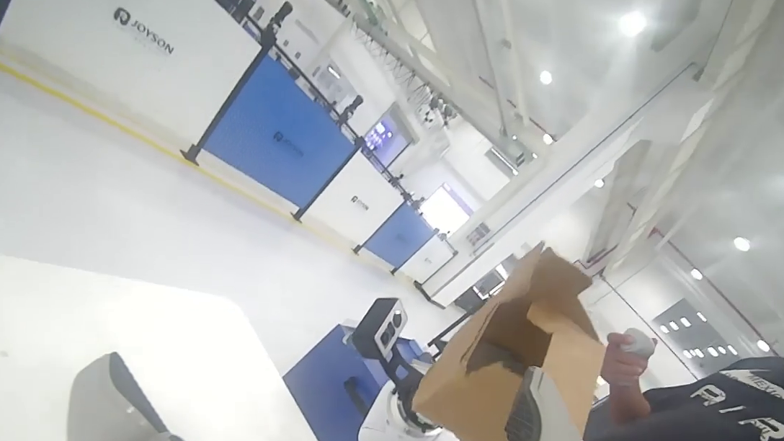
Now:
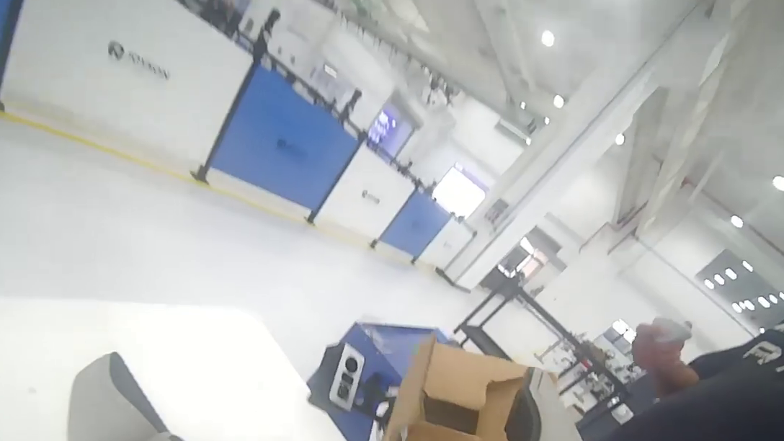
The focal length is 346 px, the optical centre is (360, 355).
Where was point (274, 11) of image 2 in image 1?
[286, 4]
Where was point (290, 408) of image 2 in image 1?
[267, 401]
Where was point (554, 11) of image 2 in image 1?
[556, 52]
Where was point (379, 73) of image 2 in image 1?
[381, 84]
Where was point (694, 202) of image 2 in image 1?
[659, 250]
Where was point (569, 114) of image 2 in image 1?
[556, 152]
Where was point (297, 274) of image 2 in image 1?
[279, 269]
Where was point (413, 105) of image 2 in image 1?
[410, 120]
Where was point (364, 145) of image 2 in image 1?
[360, 151]
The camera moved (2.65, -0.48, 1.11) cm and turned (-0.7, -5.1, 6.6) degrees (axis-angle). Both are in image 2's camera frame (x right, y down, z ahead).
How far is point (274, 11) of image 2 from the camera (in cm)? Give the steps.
In image 1: (286, 4)
Lens distortion: too large to triangulate
Depth ~ 416.8 cm
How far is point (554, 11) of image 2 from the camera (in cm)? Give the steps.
In image 1: (556, 52)
Lens distortion: too large to triangulate
Depth ~ 421.2 cm
